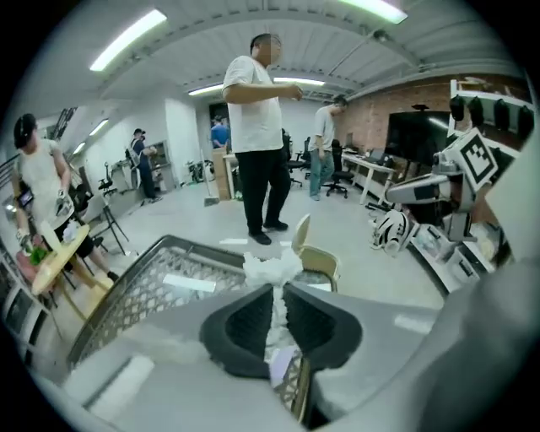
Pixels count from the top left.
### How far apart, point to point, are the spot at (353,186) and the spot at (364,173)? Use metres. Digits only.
0.46

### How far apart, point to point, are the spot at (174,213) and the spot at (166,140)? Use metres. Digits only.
2.13

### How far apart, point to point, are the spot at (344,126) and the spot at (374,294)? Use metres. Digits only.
4.58

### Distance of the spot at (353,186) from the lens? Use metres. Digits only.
3.00

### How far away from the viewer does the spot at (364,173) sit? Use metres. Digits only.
2.64

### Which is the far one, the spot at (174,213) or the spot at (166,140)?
spot at (166,140)

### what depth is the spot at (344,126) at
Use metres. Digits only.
3.22

